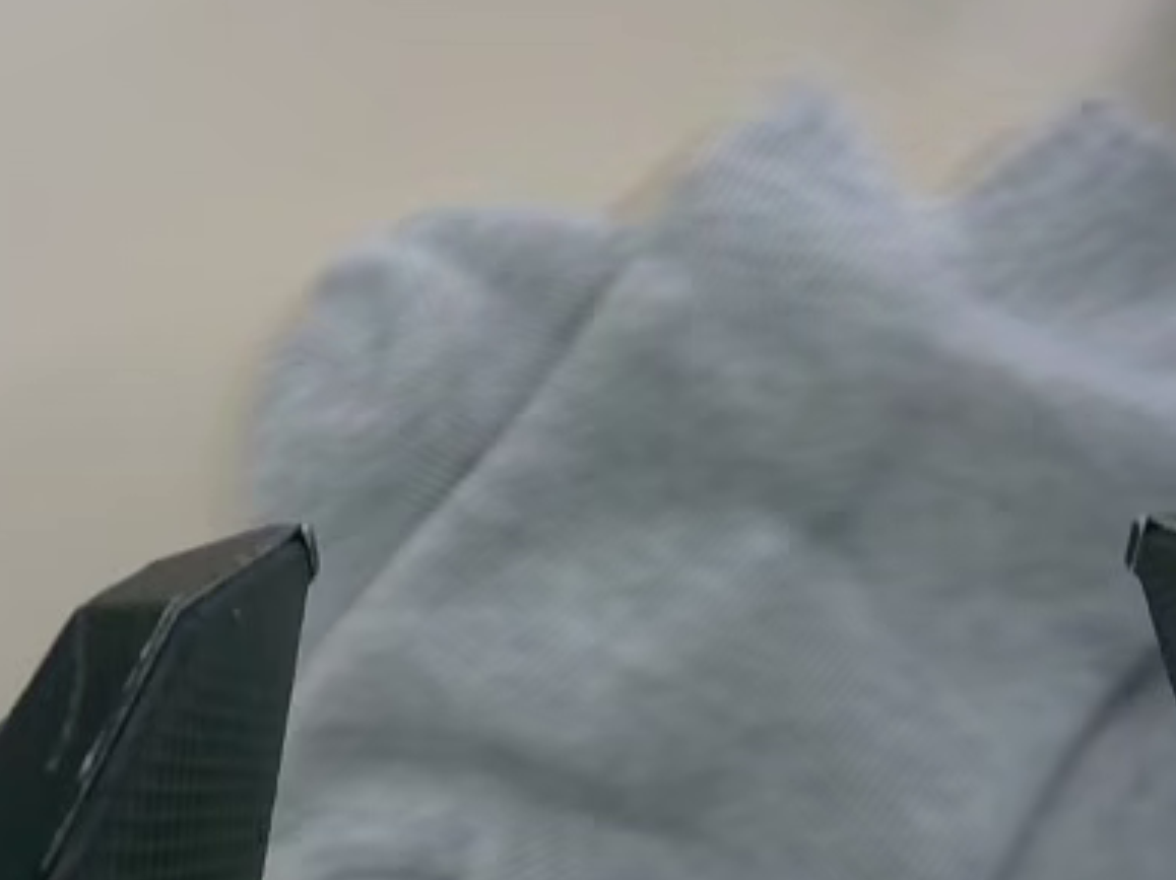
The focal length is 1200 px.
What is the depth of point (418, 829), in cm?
14.0
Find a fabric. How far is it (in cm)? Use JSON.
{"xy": [720, 644], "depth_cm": 14.6}
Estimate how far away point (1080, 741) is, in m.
0.137
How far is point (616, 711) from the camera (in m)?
0.144
